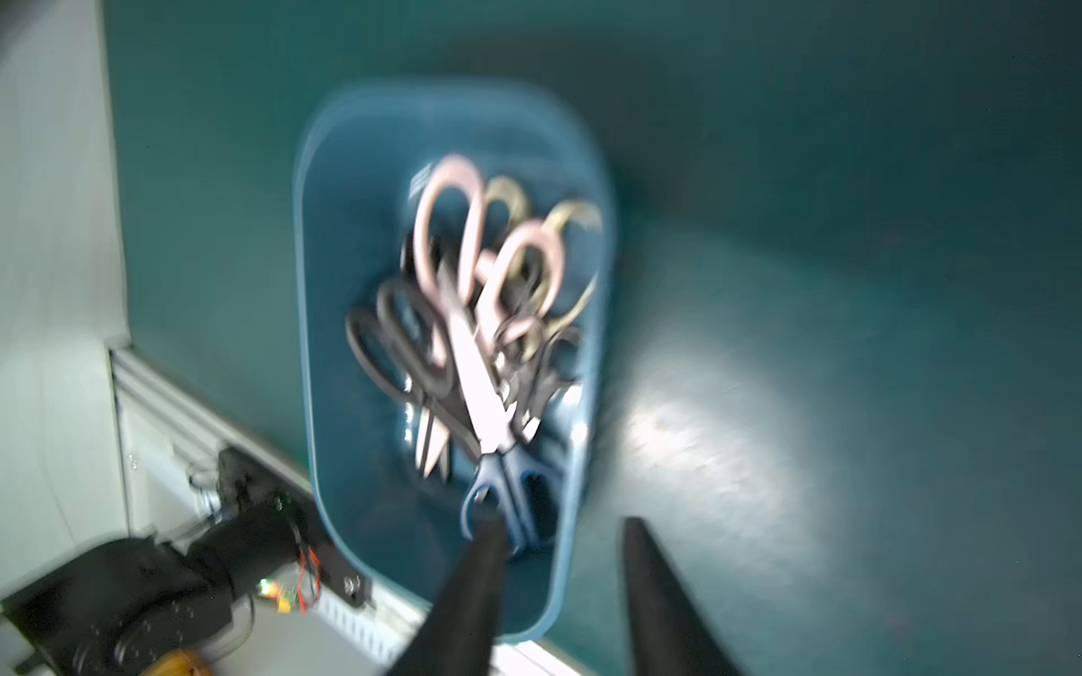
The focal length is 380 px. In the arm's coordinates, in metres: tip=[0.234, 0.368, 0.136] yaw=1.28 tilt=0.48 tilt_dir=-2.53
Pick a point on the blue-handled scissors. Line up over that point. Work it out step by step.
Blue-handled scissors: at (509, 466)
Where the gripper would land: (544, 550)
Gap right in the image ~ -0.067 m
Gap up in the image ~ -0.044 m (measured in the arm's xy plane; from this camera angle, the point appears above the landing spot)
Image right, in the arm's axes = (cos(yaw), sin(yaw)) = (cos(1.28), sin(1.28)) = (0.287, 0.958)
Image up, in the arm's axes = (-sin(yaw), cos(yaw)) = (-0.958, 0.287)
Move = gap right * image right + gap up * image up = -0.067 * (0.287, 0.958) + (-0.044) * (-0.958, 0.287) = (0.023, -0.077) m
New position = tip + move = (0.234, 0.368) + (0.023, -0.077) = (0.257, 0.291) m
Length of the move = sqrt(0.023**2 + (-0.077)**2) = 0.080 m
Lined up already (within 0.02 m)? 0.080 >= 0.02, so no
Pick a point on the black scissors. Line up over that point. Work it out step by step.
Black scissors: at (430, 390)
Where the gripper would land: (544, 550)
Gap right in the image ~ -0.108 m
Gap up in the image ~ -0.001 m
Image right, in the arm's axes = (cos(yaw), sin(yaw)) = (cos(1.28), sin(1.28)) = (0.287, 0.958)
Image up, in the arm's axes = (-sin(yaw), cos(yaw)) = (-0.958, 0.287)
Move = gap right * image right + gap up * image up = -0.108 * (0.287, 0.958) + (-0.001) * (-0.958, 0.287) = (-0.030, -0.104) m
New position = tip + move = (0.234, 0.368) + (-0.030, -0.104) = (0.204, 0.264) m
Length of the move = sqrt((-0.030)**2 + (-0.104)**2) = 0.108 m
Lined up already (within 0.02 m)? 0.108 >= 0.02, so no
